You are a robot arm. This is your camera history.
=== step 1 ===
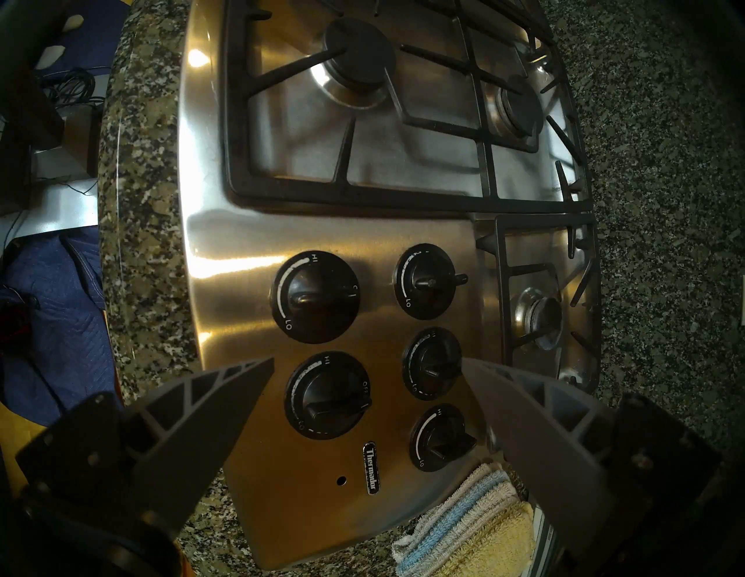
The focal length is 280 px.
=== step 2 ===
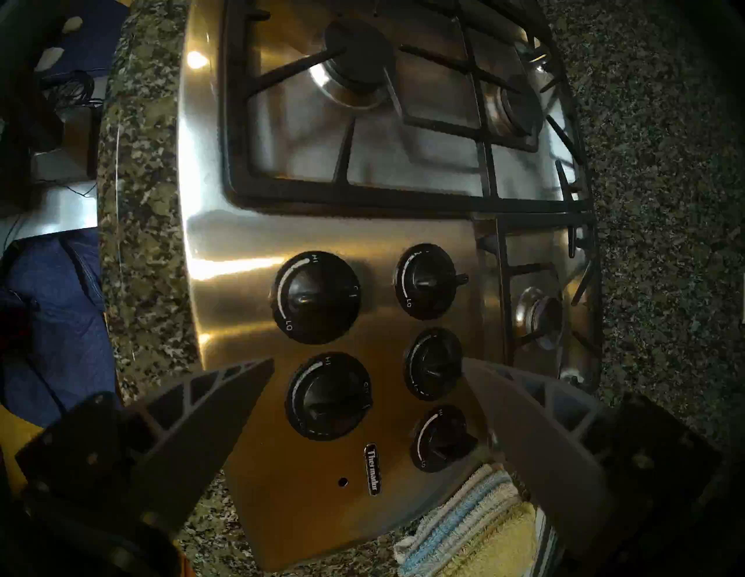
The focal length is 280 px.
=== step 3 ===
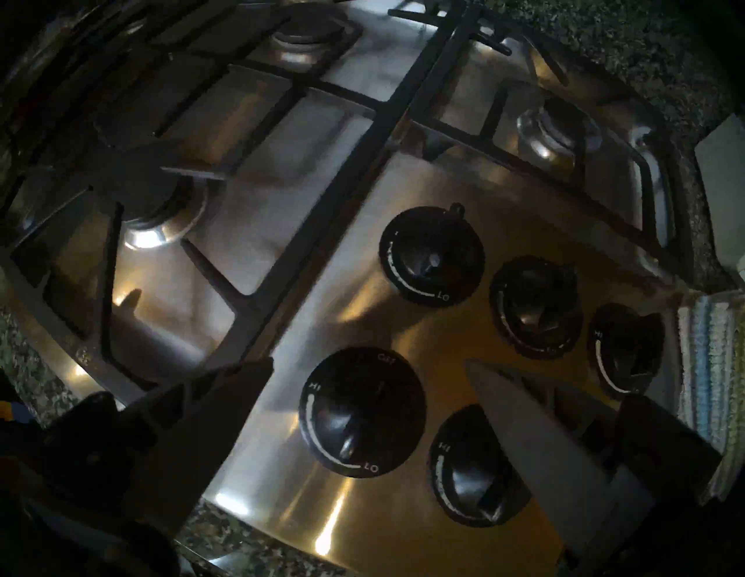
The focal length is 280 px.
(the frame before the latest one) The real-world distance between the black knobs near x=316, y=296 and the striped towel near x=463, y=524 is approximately 253 millimeters.
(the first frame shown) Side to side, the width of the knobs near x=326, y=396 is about 68 millimeters.
